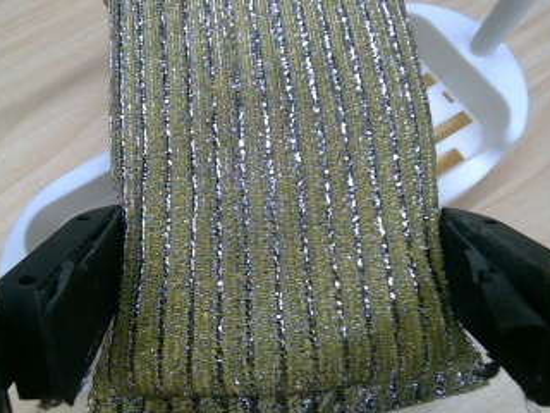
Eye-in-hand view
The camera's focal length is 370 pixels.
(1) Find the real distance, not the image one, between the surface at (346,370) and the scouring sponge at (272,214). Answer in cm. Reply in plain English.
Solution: Measured point to point, the surface at (346,370) and the scouring sponge at (272,214) are 3.5 cm apart.
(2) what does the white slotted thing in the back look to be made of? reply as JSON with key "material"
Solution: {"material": "plastic"}
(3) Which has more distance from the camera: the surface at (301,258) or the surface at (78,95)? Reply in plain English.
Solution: Between the surface at (301,258) and the surface at (78,95), the one that lies farther from the camera is the surface at (78,95).
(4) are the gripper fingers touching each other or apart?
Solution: They're apart, one on each side of the view.
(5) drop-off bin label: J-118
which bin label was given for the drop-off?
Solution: The drop-off bin label is J-118.
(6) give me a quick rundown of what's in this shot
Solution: A greenish-yellow striped scouring pad with shiny silver threads fills most of the view, with a black gripper finger on either side. Behind it is a white plastic rack or tray with slots, sitting on a light wood-grain surface.
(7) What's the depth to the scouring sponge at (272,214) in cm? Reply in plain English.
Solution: From the lens, the scouring sponge at (272,214) is about 8.1 cm away.
